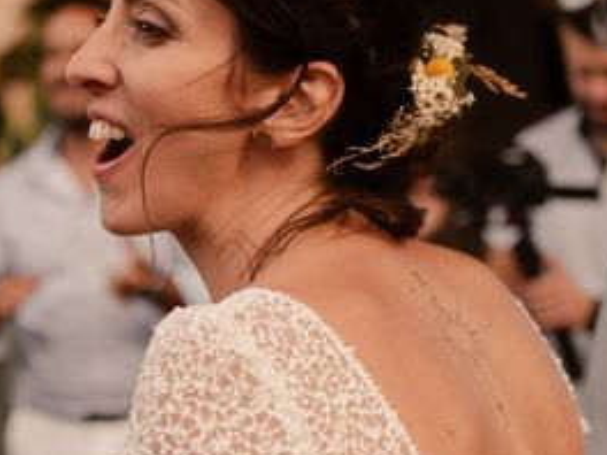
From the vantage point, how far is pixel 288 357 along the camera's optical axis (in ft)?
5.75

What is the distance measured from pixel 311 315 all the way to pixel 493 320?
336 millimetres

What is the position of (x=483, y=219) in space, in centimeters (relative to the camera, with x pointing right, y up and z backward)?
(45, 2, -447)

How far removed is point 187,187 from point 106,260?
12.0 ft

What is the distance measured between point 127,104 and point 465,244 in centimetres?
245

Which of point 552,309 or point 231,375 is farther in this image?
point 552,309

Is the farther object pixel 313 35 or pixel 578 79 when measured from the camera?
pixel 578 79

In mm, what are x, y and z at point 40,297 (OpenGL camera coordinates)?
(-863, -229, -5768)

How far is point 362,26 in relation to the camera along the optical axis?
6.78 feet

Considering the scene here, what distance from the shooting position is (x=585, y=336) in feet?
17.3

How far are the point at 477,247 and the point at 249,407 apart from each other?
286 centimetres

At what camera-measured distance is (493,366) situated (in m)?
2.00

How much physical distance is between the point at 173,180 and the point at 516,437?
0.50 metres

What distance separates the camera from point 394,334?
1.87m

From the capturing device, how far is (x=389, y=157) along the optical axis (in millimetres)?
2127

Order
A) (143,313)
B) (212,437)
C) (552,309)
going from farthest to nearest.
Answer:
(143,313)
(552,309)
(212,437)

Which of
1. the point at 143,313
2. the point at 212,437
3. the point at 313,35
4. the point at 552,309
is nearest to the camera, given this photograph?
the point at 212,437

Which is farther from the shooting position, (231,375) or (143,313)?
(143,313)

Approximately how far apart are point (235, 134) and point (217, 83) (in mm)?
64

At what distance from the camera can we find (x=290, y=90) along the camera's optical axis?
6.64ft

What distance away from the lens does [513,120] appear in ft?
24.6

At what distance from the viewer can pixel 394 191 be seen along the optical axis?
2.15 meters

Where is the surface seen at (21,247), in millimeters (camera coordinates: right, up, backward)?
(-945, -64, -5911)
